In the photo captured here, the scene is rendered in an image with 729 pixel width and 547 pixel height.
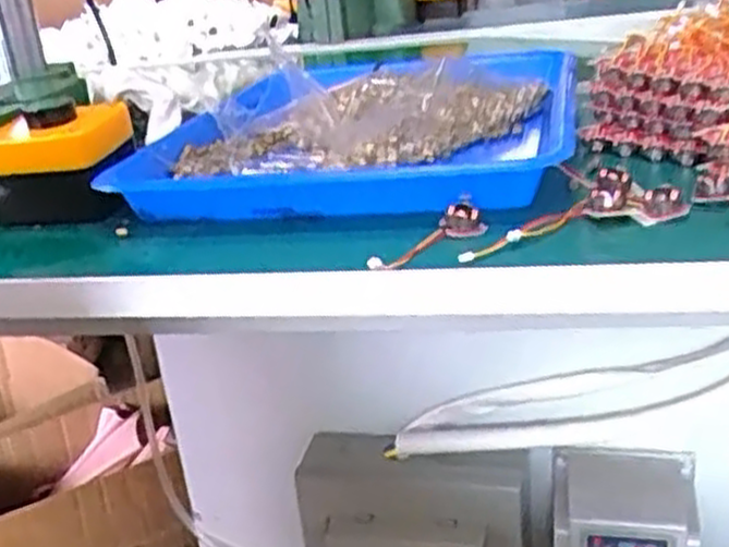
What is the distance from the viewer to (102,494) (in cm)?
110.3

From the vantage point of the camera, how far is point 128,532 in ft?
3.64

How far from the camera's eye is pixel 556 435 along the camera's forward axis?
758mm

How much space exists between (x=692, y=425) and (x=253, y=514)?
0.43 metres

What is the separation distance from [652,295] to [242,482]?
62.0 centimetres

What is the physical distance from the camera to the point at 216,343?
0.84 m

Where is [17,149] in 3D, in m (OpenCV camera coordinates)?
(-0.194, -0.069, 0.481)

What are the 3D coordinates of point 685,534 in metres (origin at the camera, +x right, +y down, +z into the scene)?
(0.238, 0.194, 0.654)

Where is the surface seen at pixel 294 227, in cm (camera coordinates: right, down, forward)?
(-3.6, -2.4, 44.6)

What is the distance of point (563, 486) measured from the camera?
29.01 inches

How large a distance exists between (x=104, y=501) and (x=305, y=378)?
44.8 centimetres

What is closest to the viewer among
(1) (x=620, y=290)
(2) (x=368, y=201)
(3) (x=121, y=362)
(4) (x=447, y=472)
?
(1) (x=620, y=290)

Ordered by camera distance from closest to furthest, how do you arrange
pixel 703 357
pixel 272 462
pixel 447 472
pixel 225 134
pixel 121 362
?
1. pixel 225 134
2. pixel 703 357
3. pixel 447 472
4. pixel 272 462
5. pixel 121 362

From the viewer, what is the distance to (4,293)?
0.42 meters

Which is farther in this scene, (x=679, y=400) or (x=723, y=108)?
(x=679, y=400)

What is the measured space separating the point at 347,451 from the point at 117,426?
600 mm

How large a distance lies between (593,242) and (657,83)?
0.15 m

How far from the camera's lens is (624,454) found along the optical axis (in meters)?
0.73

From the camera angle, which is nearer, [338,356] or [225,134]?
[225,134]

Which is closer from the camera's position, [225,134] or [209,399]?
[225,134]

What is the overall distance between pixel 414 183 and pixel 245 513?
0.57 metres

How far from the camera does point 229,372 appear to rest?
845 millimetres

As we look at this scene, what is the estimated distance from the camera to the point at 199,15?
4.405 feet
